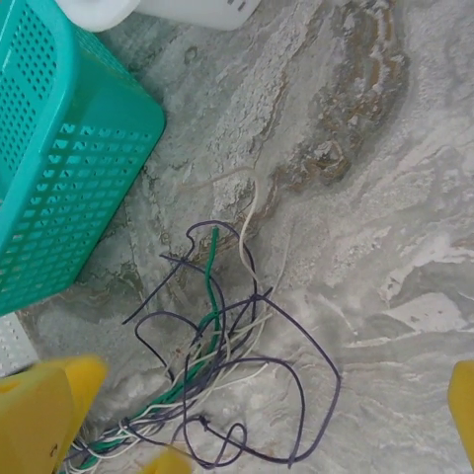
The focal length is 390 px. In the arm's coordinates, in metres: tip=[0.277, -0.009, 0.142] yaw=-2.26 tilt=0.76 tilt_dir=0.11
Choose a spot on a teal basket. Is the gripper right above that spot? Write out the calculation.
Teal basket: at (49, 130)
Where the gripper would land: (399, 314)
Gap right in the image ≈ -0.136 m
Gap up in the image ≈ 0.096 m
Image right, in the arm's axes = (cos(yaw), sin(yaw)) = (cos(-2.26), sin(-2.26)) = (-0.636, -0.772)
Image up, in the arm's axes = (-sin(yaw), cos(yaw)) = (0.772, -0.636)
Move = gap right · image right + gap up · image up = -0.136 · (-0.636, -0.772) + 0.096 · (0.772, -0.636) = (0.161, 0.044) m
Goal = tip + move = (0.277, -0.009) + (0.161, 0.044) = (0.438, 0.035) m
Length of the move = √(0.161² + 0.044²) = 0.167 m
Lined up (within 0.02 m)? 0.167 ≥ 0.02, so no
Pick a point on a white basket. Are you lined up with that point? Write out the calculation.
White basket: at (95, 15)
Where the gripper would land: (399, 314)
Gap right in the image ≈ -0.097 m
Gap up in the image ≈ 0.140 m
Image right, in the arm's axes = (cos(yaw), sin(yaw)) = (cos(-2.26), sin(-2.26)) = (-0.636, -0.772)
Image up, in the arm's axes = (-sin(yaw), cos(yaw)) = (0.772, -0.636)
Move = gap right · image right + gap up · image up = -0.097 · (-0.636, -0.772) + 0.140 · (0.772, -0.636) = (0.170, -0.014) m
Goal = tip + move = (0.277, -0.009) + (0.170, -0.014) = (0.447, -0.023) m
Length of the move = √(0.170² + (-0.014)²) = 0.171 m
Lined up (within 0.02 m)? 0.171 ≥ 0.02, so no
